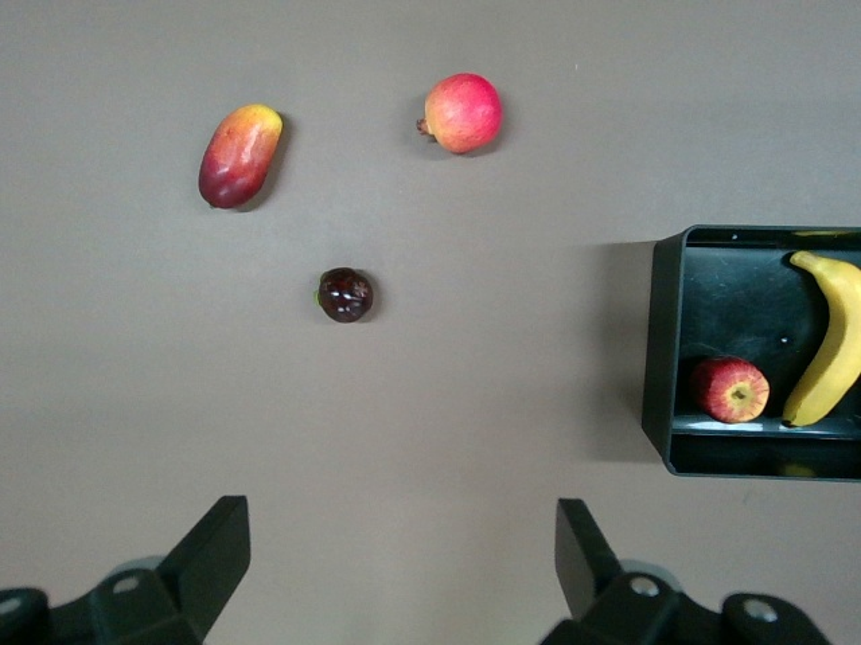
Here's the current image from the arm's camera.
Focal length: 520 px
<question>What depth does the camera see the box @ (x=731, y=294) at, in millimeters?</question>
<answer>Approximately 578 mm</answer>
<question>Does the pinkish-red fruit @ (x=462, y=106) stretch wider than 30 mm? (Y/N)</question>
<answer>Y</answer>
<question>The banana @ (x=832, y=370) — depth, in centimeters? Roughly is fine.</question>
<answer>Approximately 54 cm</answer>
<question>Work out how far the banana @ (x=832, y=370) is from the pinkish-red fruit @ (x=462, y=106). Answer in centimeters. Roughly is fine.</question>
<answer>Approximately 47 cm</answer>
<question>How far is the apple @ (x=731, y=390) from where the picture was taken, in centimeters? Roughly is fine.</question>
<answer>Approximately 53 cm</answer>
